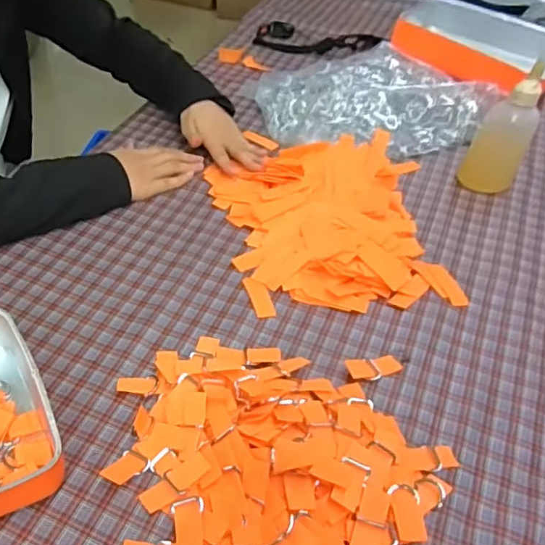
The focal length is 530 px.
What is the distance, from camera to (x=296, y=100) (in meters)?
0.88

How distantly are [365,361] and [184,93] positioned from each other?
19.26 inches

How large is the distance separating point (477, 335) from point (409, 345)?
76 mm

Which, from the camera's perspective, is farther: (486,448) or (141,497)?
(486,448)

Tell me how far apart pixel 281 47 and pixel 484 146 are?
459mm

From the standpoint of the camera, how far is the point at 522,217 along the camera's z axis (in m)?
0.75

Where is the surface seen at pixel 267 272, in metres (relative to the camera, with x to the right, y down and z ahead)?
(-0.009, 0.004, 0.597)

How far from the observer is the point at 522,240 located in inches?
28.00

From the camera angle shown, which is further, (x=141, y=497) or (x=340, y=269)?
(x=340, y=269)

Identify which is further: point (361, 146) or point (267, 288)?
point (361, 146)

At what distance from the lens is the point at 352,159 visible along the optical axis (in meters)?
0.73

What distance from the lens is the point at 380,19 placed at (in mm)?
1203

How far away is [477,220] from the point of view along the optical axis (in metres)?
0.73

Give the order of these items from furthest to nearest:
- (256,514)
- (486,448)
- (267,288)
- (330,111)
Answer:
1. (330,111)
2. (267,288)
3. (486,448)
4. (256,514)

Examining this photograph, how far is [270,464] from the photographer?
0.39 meters

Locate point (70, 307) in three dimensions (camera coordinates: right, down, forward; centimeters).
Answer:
(-20.8, 3.5, 52.4)

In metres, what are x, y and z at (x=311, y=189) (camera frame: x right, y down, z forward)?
(0.039, -0.091, 0.692)

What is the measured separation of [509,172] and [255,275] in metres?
0.37

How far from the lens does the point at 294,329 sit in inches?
21.76

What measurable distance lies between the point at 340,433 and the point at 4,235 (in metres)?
0.42

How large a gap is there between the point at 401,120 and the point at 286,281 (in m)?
0.40

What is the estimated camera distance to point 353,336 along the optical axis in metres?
0.56

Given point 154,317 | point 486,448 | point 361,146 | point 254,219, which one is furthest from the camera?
point 361,146
